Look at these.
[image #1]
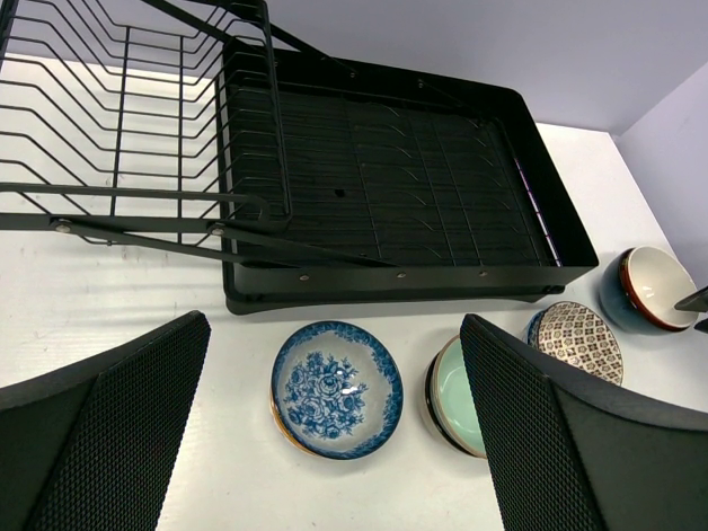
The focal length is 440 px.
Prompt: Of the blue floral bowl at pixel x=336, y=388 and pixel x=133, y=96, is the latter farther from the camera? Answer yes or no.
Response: yes

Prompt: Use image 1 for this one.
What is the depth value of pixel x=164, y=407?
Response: It's roughly 11.5 cm from the lens.

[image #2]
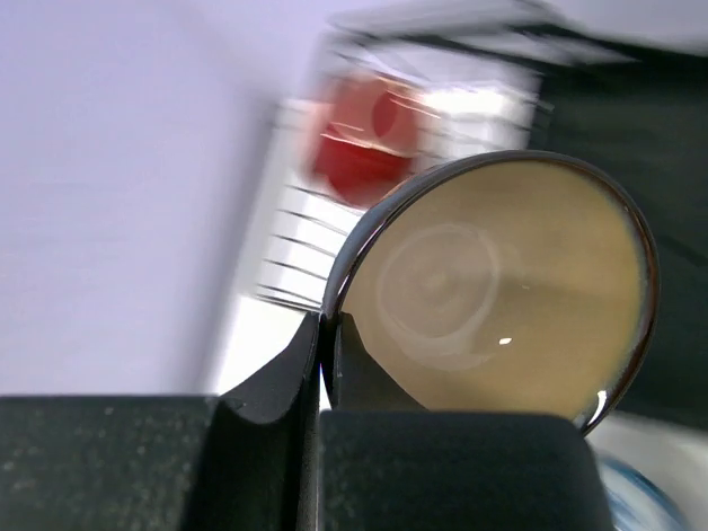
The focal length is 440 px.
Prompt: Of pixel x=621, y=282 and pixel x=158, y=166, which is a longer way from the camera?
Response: Pixel x=158, y=166, I'd say.

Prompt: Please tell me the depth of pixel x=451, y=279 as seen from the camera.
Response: It's 17.4 cm away.

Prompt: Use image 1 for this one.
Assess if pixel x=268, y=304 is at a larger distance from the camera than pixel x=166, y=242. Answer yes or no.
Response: yes

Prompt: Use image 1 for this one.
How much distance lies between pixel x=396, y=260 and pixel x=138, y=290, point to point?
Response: It's about 27.7 cm.

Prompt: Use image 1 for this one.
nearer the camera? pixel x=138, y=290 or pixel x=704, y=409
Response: Pixel x=138, y=290 is closest.

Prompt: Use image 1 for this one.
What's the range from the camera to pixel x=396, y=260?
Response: Looks like 51.8 cm.

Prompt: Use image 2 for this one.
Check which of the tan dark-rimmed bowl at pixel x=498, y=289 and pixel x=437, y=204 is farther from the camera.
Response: the tan dark-rimmed bowl at pixel x=498, y=289

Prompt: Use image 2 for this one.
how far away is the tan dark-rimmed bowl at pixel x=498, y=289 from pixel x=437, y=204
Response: I get 5.0 cm.

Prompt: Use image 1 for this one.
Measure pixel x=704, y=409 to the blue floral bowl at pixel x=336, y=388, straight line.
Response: Around 54.1 cm.

